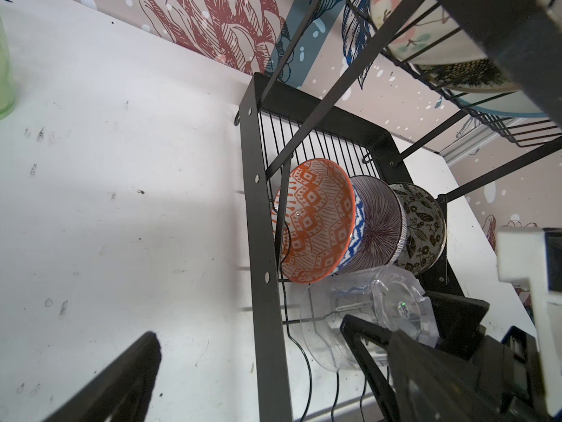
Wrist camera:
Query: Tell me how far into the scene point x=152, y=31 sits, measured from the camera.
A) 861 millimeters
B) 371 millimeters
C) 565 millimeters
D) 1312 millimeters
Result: B
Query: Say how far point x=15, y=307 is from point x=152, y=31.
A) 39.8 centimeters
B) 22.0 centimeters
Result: A
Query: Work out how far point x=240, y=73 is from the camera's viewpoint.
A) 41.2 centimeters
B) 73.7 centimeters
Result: A
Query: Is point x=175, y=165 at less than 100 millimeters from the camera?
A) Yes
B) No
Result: B
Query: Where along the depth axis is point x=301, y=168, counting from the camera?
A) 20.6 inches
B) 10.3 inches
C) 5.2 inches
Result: B
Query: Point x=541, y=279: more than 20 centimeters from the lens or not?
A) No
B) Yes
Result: A
